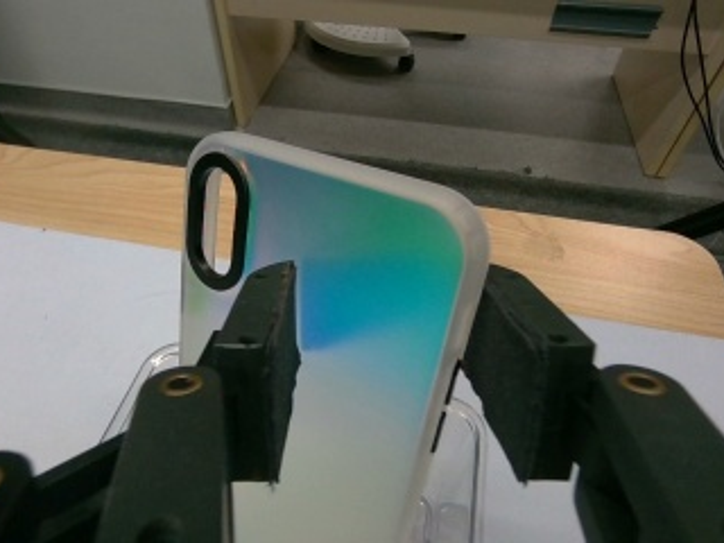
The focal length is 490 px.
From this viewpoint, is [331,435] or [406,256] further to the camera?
[331,435]

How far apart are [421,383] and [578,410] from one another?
31 millimetres

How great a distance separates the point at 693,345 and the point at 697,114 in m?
1.198

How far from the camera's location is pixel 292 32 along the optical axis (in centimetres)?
175.5

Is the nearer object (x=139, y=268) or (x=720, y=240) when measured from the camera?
(x=139, y=268)

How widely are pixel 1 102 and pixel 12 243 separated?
5.367ft

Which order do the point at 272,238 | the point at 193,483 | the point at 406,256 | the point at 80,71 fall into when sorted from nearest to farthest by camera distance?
the point at 193,483 < the point at 406,256 < the point at 272,238 < the point at 80,71

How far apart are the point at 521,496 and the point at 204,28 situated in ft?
4.399

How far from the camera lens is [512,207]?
1.262 m

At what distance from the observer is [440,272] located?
90 mm

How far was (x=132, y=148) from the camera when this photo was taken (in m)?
1.396

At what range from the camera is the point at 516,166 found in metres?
1.368

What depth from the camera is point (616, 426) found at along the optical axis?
0.203ft

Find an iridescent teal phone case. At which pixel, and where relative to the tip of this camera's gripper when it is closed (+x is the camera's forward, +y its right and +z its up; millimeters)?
(360,281), offset (-14, -4, 4)

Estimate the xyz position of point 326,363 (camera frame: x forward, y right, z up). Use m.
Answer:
(0.111, -0.008, -0.021)

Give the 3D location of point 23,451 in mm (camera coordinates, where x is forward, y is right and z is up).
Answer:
(196, -140, -74)

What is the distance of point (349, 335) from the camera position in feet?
0.342

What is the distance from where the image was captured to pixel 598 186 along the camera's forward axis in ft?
4.329
